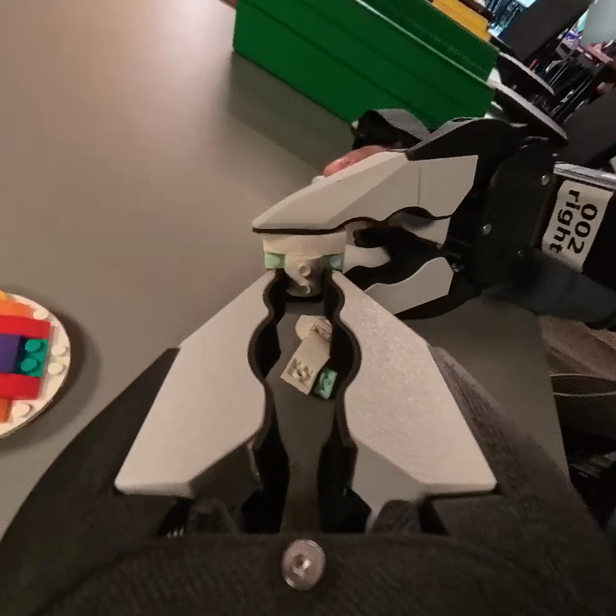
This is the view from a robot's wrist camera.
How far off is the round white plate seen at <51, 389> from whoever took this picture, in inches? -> 5.4 inches from the camera.
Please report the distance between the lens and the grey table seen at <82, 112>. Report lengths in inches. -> 10.0 inches from the camera.
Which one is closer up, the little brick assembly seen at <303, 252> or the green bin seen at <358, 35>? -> The little brick assembly is closer.
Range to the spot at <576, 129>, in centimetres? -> I'd say 102.4 centimetres.
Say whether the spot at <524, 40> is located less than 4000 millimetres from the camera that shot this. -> Yes.
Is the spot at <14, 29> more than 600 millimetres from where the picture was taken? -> No.
